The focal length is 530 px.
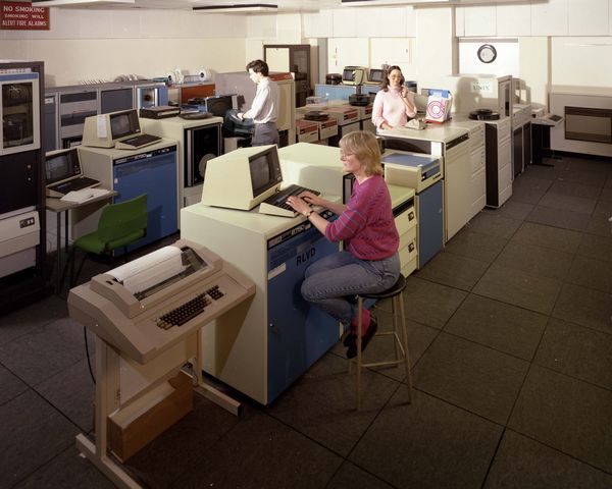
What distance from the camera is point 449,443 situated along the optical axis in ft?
8.40

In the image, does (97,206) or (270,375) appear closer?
(270,375)

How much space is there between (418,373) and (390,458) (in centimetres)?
73

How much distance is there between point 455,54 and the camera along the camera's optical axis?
8656 mm

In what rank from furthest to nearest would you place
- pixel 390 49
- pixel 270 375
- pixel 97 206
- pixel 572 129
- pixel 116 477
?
1. pixel 390 49
2. pixel 572 129
3. pixel 97 206
4. pixel 270 375
5. pixel 116 477

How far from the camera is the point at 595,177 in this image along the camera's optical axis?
708 cm

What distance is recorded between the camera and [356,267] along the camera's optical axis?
8.91 feet

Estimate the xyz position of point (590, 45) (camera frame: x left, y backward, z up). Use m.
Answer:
(-4.08, -7.59, 2.86)

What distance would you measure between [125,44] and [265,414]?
309 inches

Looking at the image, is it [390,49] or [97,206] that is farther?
[390,49]

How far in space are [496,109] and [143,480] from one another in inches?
201

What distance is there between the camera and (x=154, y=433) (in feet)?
8.55

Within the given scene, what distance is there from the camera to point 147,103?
7.49m

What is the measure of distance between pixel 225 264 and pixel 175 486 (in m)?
1.04

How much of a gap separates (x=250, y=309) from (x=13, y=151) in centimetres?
215

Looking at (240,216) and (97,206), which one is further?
(97,206)

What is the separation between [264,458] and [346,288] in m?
0.90

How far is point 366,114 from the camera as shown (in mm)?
7645

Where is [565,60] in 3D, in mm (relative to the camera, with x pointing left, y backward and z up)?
(-3854, -7859, 2734)

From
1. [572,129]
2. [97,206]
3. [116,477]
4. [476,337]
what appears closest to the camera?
[116,477]

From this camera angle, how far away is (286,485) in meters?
2.33

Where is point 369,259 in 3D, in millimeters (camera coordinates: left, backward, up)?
(-325, -2699, -75)

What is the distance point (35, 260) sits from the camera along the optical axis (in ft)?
13.0
